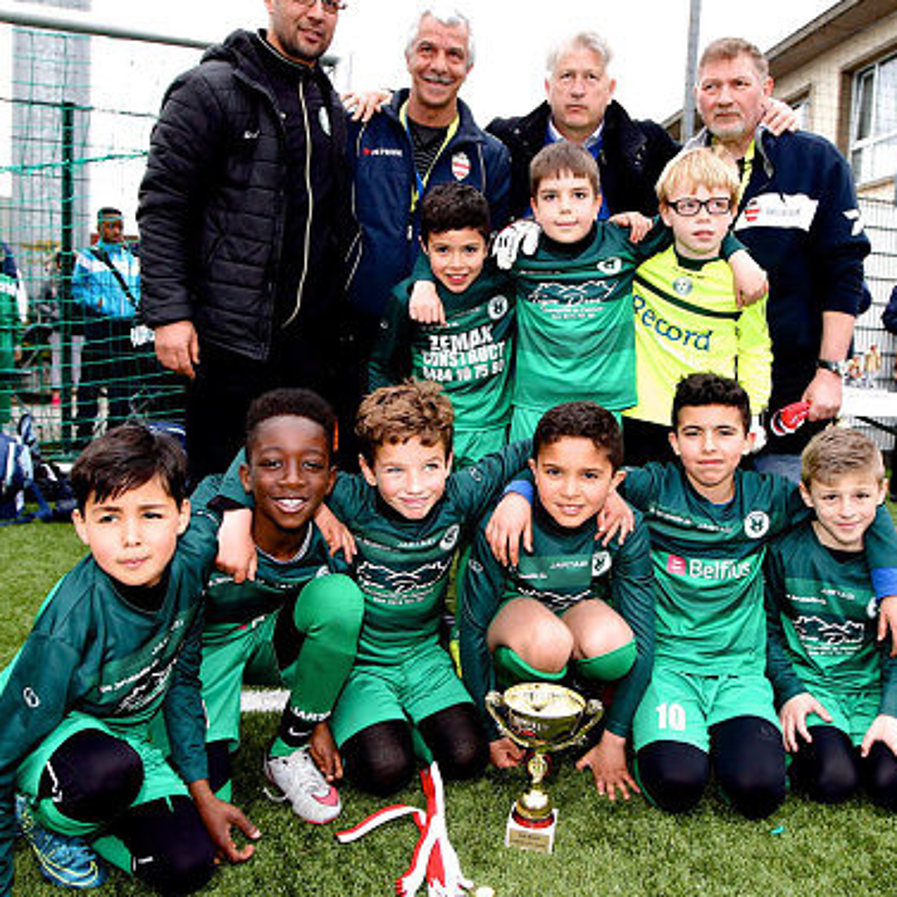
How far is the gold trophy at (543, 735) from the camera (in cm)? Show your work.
Edge pixels: (567, 686), (508, 848)
Actual span ~ 40.3 cm
Span in the image = sqrt((567 - 508)**2 + (848 - 686)**2) = 172 px
Focal length ~ 830 px
Distance from the camera = focal length * actual span / span in the image = 830 * 40.3 / 172 = 194.5 cm
